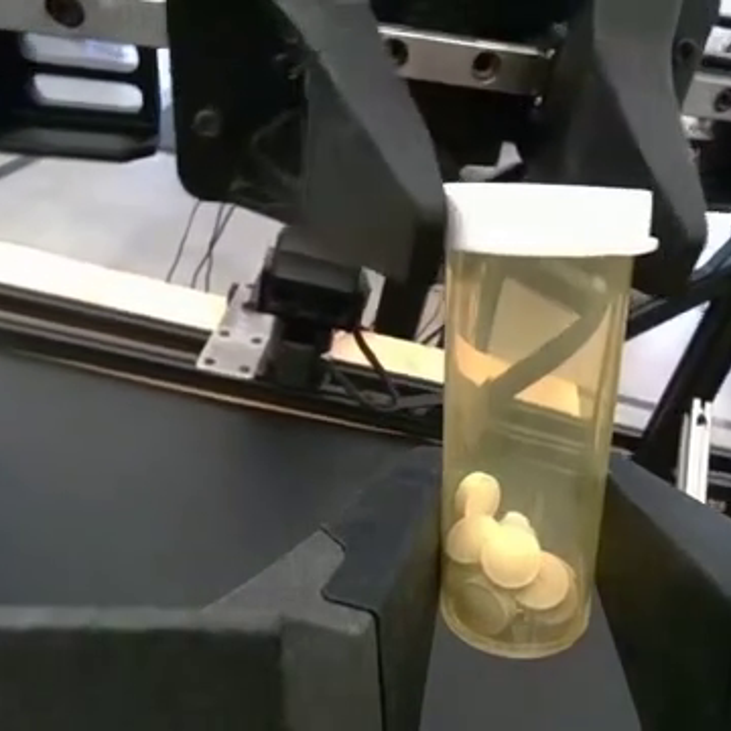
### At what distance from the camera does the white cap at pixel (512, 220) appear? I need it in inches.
3.2 inches

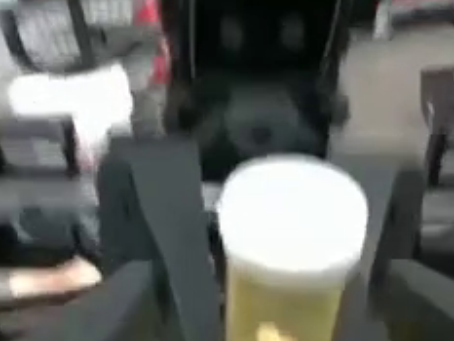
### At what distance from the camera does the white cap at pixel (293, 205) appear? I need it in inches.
4.6 inches

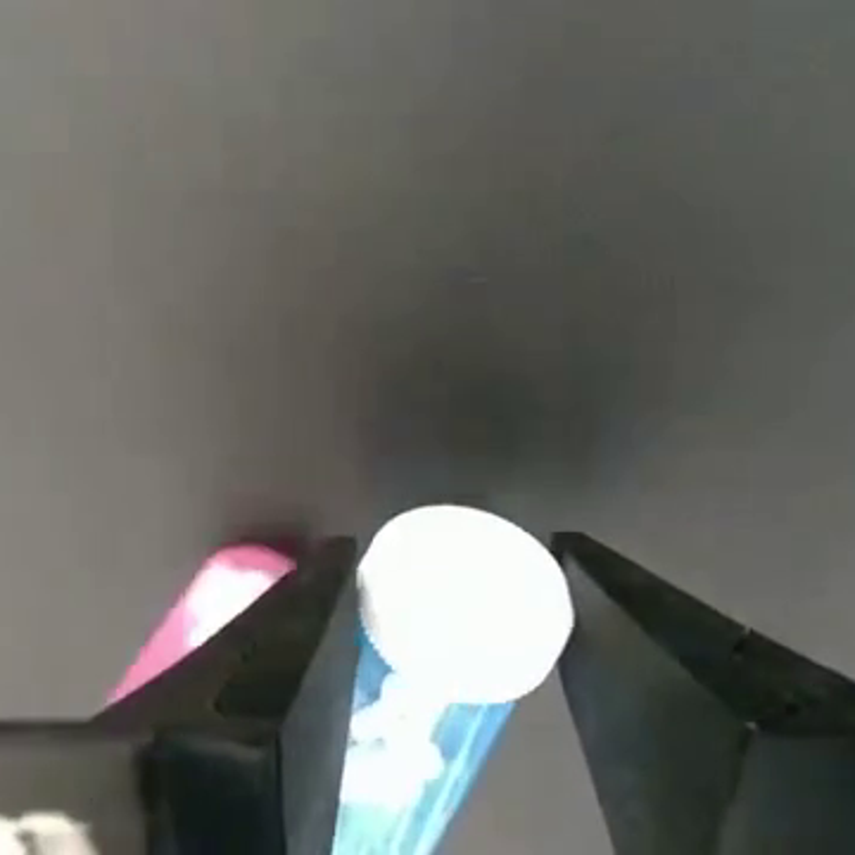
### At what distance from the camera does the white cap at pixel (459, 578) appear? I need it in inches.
3.7 inches

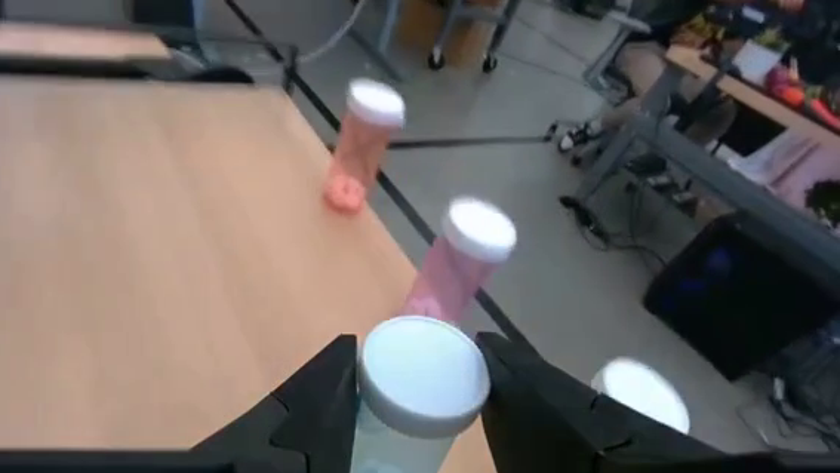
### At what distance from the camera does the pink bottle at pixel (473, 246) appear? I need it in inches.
6.9 inches

